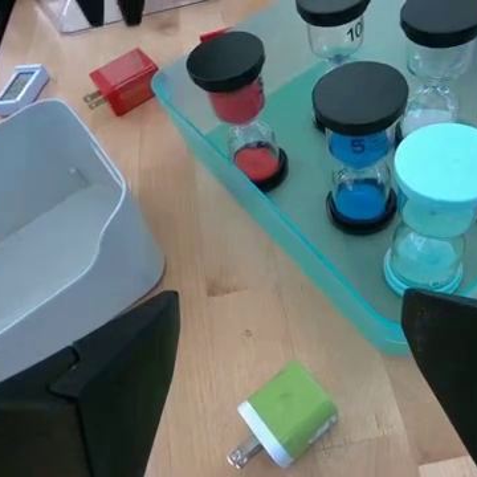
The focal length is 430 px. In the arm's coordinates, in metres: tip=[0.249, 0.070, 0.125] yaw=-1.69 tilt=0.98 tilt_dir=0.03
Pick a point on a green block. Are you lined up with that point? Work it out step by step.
Green block: pixel (285, 414)
Going straight down, the gripper lands at: (332, 410)
Offset right in the image: about -0.022 m
Offset up in the image: about -0.002 m
Image right, in the arm's axes = (cos(yaw), sin(yaw)) = (cos(-1.69), sin(-1.69)) = (-0.119, -0.993)
Image up, in the arm's axes = (-sin(yaw), cos(yaw)) = (0.993, -0.119)
Move = offset right * image right + offset up * image up = -0.022 * (-0.119, -0.993) + (-0.002) * (0.993, -0.119) = (0.001, 0.022) m
New position = tip + move = (0.249, 0.070) + (0.001, 0.022) = (0.250, 0.092) m
Length of the move = sqrt(0.001^2 + 0.022^2) = 0.022 m
Lined up (within 0.02 m)? 0.022 >= 0.02, so no
